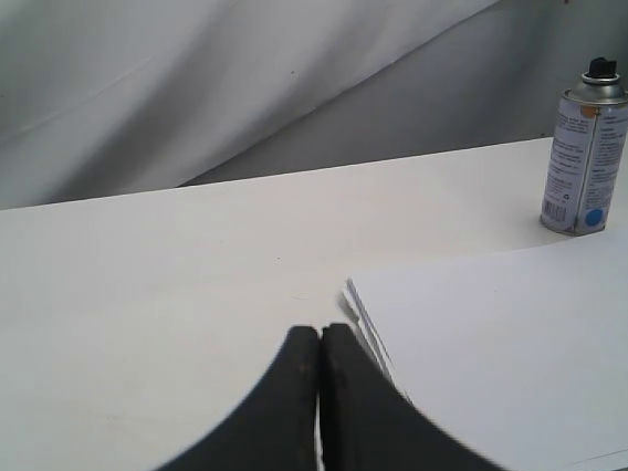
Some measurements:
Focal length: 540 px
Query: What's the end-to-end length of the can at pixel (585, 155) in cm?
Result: 16.4
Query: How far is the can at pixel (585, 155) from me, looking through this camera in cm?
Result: 49.6
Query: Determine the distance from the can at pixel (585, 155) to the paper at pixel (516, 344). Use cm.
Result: 20.4
